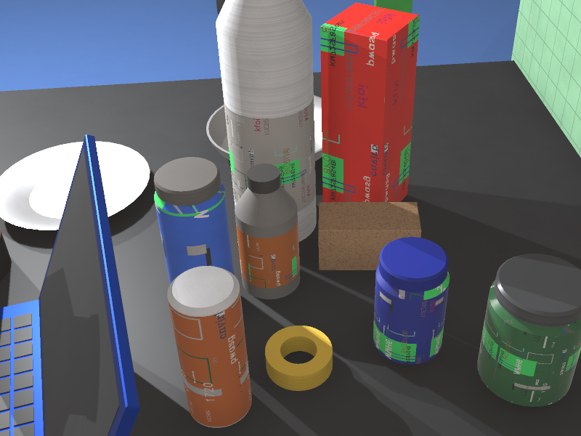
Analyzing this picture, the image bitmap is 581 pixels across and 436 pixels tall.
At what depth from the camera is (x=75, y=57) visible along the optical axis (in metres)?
3.057

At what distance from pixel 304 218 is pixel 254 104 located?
0.149 m

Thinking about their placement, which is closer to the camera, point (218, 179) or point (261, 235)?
point (218, 179)

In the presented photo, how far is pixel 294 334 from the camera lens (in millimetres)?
651

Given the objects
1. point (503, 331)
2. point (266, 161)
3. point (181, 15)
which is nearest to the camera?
point (503, 331)

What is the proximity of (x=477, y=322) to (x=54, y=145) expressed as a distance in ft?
1.937

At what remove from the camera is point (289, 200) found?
67.5 cm

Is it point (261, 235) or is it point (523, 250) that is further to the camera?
point (523, 250)

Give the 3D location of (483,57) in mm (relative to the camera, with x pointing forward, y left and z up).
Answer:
(2908, -762, 636)

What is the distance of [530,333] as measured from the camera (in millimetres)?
549

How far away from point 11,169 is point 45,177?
40 mm

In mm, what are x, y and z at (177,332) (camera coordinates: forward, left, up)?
(540, 83, -84)

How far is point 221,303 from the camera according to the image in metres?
0.521

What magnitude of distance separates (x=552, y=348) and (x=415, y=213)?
21.8 cm

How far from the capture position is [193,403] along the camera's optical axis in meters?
0.585

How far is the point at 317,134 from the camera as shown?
37.03 inches

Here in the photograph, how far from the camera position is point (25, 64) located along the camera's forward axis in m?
3.019

